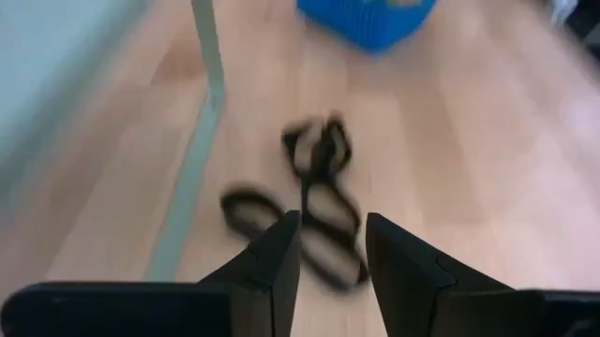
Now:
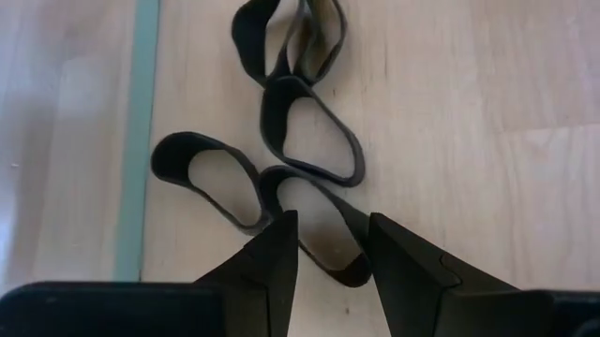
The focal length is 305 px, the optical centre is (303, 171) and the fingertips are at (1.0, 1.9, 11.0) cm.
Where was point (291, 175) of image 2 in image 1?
[310, 226]
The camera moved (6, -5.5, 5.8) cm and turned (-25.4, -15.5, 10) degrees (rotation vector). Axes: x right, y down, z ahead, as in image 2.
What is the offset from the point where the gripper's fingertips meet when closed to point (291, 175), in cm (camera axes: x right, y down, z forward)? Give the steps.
Match in image 1: (310, 226)
Lens distortion: small
Corrected for the turn = (310, 226) rotated by (25.4, 15.5, -10) degrees = (395, 77)
Shift in x = 395 - 291 = 104 px
Pixels from centre = 395 - 303 = 92 px
Depth = (focal length * move right - pixels from centre * move ahead) / shift = (305 * 6 - 92 * 5.8) / 104 = (1830 - 533.6) / 104 = 1296.4 / 104 = 12.5 cm
Right of the camera = (x - centre x) * depth / focal length = (291 - 303) * 12.5 / 305 = -0.5 cm
Down from the camera = (y - centre y) * depth / focal length = (175 - 171) * 12.5 / 305 = 0.2 cm
From the fingertips = (right, down, depth) - fingertips = (-0.5, 0.2, 12.5) - (1.0, 1.9, 11.0) = (-1.5, -1.7, 1.5) cm
Would the fingertips close on that exact spot? no
